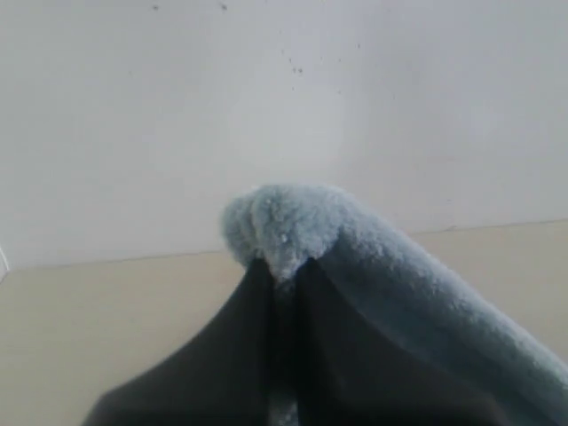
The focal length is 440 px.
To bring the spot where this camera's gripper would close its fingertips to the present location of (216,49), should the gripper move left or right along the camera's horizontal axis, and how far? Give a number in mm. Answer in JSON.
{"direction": "left", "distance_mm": 99}

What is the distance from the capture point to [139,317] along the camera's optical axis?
676mm

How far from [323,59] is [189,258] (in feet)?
1.397

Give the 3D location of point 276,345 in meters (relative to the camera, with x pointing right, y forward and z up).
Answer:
(-0.001, 0.108, -0.038)

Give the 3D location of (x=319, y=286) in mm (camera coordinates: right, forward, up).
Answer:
(8, 97, -21)

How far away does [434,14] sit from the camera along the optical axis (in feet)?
2.108

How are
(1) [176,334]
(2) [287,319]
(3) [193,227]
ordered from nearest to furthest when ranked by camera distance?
(2) [287,319], (1) [176,334], (3) [193,227]

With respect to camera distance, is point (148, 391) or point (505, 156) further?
point (505, 156)

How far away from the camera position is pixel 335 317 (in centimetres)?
8.4

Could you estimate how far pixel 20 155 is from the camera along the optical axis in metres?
0.704

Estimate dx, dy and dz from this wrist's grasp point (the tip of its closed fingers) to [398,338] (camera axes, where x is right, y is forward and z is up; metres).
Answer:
(0.035, 0.017, -0.013)

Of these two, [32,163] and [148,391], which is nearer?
[148,391]

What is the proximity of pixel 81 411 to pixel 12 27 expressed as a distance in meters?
0.518

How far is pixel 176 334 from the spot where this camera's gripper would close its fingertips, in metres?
0.567

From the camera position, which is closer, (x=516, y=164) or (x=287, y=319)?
(x=287, y=319)

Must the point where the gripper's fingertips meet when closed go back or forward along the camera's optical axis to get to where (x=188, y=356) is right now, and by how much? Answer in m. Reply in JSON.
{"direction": "back", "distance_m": 0.051}

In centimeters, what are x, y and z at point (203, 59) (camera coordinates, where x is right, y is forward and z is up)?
(-11.7, 65.2, 19.8)

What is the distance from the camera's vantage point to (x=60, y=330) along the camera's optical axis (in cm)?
66.0

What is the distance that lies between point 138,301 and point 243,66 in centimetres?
40.9

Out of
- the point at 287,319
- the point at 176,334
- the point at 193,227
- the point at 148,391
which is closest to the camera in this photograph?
the point at 148,391

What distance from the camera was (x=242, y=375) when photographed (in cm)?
6.2

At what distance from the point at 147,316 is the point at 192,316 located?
0.229 ft

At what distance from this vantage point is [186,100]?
679mm

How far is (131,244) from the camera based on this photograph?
2.641 ft

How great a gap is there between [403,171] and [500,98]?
190 mm

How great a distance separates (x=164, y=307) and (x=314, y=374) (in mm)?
663

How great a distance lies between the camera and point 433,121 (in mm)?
723
